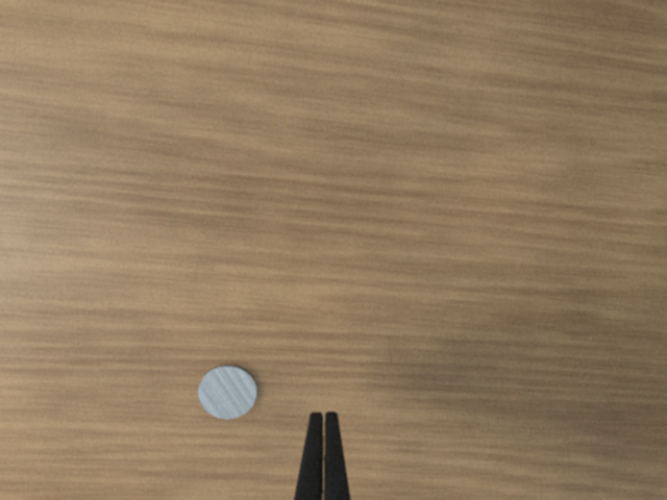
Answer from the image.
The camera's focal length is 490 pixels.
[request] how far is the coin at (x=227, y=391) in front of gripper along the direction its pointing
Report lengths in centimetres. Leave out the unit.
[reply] 2.9
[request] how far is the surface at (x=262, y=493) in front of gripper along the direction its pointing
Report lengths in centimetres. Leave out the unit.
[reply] 2.6
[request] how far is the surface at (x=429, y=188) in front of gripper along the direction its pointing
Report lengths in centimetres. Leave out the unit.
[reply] 4.9
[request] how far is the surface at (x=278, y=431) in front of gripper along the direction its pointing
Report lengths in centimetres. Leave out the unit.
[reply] 3.0
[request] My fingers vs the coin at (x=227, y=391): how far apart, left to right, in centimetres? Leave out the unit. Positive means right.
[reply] -3.6
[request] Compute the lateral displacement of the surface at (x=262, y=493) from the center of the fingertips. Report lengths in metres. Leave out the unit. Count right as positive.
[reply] -0.025
